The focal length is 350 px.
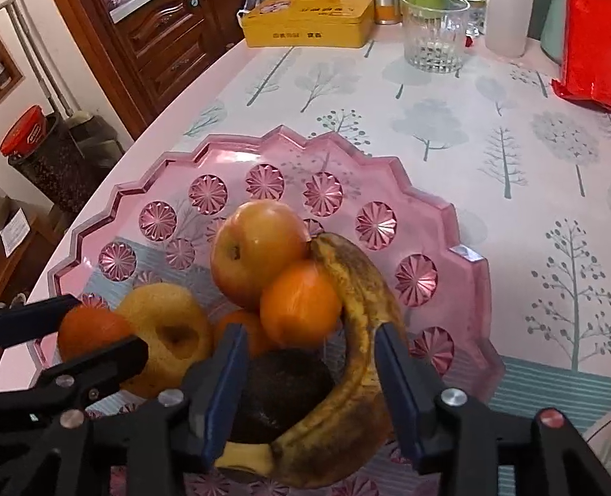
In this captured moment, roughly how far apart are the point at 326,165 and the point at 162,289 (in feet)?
0.417

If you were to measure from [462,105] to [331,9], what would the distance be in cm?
22.9

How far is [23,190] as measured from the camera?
1.033 meters

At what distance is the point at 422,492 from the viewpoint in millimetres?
111

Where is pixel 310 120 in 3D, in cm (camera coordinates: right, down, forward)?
(0.5, -12.9, 33.3)

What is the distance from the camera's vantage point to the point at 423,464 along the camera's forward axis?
0.065 meters

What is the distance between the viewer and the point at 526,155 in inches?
10.56

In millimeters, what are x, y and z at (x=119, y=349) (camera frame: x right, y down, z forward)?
(-75, 41, 120)

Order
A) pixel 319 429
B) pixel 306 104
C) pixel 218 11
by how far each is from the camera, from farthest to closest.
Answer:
pixel 218 11, pixel 306 104, pixel 319 429

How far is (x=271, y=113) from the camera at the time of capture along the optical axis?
1.147 ft

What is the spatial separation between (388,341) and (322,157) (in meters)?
0.145

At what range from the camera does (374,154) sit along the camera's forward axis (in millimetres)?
294

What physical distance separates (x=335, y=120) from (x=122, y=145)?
46.45 inches

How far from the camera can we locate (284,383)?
0.153 metres

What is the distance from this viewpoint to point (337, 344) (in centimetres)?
16.8

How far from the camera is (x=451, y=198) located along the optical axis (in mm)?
257

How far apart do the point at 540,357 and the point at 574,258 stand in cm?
8.8

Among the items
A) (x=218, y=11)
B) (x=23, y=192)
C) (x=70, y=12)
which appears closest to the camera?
(x=70, y=12)

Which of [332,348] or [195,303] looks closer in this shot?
[332,348]

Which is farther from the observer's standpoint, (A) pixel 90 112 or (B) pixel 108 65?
(A) pixel 90 112

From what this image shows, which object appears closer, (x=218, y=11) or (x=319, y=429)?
(x=319, y=429)

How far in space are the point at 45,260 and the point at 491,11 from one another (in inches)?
55.06

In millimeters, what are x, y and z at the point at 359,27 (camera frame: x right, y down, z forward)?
(69, -285, 379)
